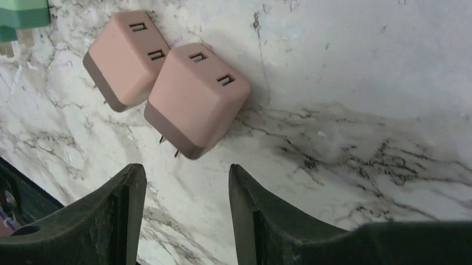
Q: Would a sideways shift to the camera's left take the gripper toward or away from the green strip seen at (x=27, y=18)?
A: Toward
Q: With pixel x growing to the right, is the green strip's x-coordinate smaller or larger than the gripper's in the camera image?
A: Smaller
